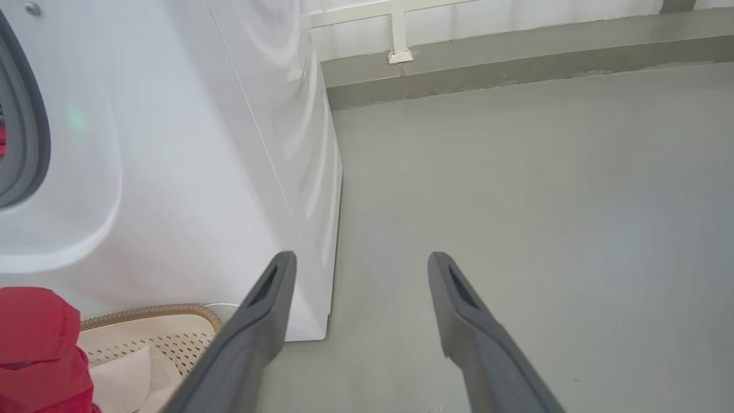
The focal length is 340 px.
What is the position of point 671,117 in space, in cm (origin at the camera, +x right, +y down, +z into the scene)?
(68.7, -20.0, 78.3)

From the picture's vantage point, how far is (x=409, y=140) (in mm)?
875

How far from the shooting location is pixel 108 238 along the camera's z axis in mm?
317

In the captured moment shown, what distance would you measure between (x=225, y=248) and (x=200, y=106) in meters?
0.15

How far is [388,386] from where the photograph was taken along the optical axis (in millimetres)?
422

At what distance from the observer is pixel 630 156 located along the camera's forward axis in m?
0.70

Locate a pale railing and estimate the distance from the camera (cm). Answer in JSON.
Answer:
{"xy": [396, 10], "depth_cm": 103.2}

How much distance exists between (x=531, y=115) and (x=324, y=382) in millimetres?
797

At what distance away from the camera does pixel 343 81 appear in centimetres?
105.8

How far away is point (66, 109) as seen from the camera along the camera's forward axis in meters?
0.25

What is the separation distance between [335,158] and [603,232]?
1.663ft

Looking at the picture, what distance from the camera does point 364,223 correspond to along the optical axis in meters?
0.67

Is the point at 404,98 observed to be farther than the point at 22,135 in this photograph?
Yes

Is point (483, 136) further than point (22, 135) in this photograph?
Yes

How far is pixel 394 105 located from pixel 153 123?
866 millimetres

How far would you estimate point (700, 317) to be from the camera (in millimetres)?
437

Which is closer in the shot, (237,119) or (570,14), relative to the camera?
(237,119)

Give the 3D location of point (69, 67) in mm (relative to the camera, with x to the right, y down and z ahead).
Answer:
(-212, -100, 230)
